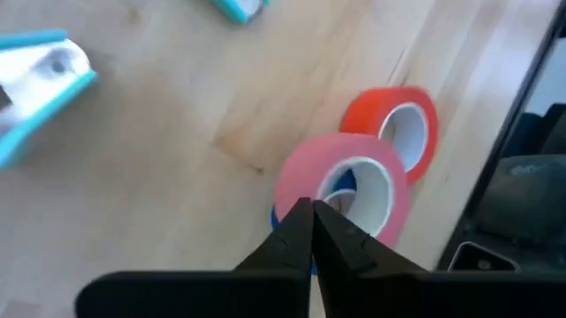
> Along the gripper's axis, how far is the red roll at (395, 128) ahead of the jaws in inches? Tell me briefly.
Roughly 3.7 inches.
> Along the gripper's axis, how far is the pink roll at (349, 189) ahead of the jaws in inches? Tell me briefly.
Roughly 1.7 inches.
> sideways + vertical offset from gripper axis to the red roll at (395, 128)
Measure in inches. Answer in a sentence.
That's 2.5 inches to the right and 0.4 inches up.
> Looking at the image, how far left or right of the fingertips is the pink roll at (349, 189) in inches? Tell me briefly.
Maybe 0.9 inches to the right.
